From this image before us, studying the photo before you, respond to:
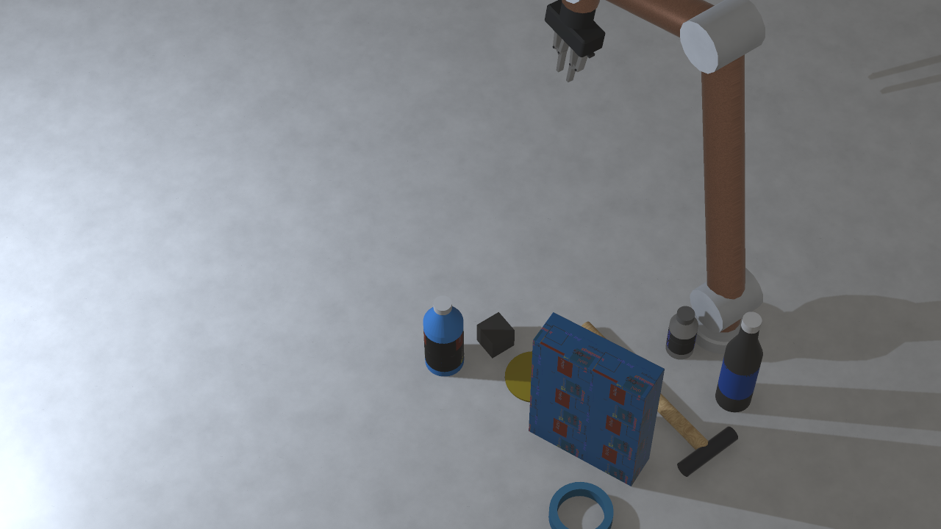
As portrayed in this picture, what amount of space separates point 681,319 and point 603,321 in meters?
0.17

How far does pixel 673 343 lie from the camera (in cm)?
267.0

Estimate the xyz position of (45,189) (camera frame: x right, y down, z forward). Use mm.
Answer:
(-783, -139, 2928)

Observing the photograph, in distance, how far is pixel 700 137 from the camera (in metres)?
2.99

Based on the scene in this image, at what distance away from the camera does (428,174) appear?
2943 mm

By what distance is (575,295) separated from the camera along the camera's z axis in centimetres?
278.0

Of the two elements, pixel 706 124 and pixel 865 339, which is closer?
pixel 706 124

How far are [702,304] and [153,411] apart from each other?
3.061 feet

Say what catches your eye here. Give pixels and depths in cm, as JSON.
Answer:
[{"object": "bottle", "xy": [740, 366], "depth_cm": 252.7}, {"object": "cube", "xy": [495, 335], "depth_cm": 267.6}]

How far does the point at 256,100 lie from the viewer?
305.4 cm

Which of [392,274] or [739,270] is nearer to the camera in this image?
[739,270]

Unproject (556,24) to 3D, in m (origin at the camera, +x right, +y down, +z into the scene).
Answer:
(0.144, -0.401, 2.653)

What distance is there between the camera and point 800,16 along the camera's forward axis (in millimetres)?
3178

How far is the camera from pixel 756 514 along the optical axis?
8.292ft

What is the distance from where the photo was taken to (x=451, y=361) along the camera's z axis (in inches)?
104.31

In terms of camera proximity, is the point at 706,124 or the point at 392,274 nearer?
the point at 706,124

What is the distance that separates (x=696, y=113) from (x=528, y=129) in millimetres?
323

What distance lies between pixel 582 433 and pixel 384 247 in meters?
0.55
